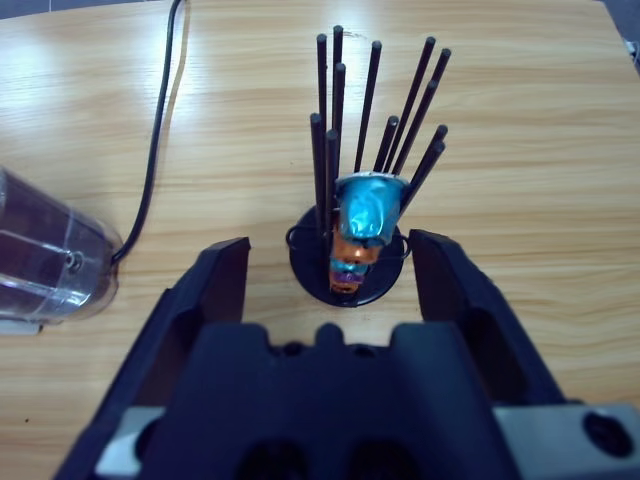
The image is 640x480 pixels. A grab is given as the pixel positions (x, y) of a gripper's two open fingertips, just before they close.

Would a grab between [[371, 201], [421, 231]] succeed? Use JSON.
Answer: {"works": false, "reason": "slips"}

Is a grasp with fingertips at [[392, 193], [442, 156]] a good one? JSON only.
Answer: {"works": true}

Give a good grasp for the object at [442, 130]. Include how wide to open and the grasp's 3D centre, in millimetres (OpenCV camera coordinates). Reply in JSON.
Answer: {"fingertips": [[390, 164], [445, 184]], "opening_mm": 27, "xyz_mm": [43, -38, 141]}

